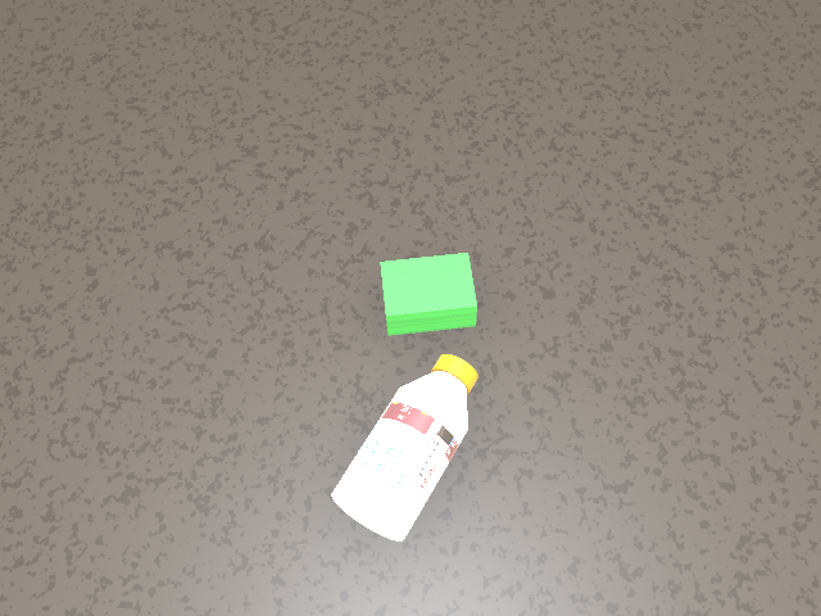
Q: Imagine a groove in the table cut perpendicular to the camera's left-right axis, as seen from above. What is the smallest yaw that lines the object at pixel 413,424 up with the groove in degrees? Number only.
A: 33
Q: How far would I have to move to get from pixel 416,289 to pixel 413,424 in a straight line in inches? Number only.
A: 4.7
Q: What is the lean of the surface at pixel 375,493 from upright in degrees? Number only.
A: 85
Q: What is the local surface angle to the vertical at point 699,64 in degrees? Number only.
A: 90
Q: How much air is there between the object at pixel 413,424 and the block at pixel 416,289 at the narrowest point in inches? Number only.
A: 1.5
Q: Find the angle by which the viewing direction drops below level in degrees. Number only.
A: 59
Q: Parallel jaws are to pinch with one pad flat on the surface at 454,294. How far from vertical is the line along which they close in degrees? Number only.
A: 0
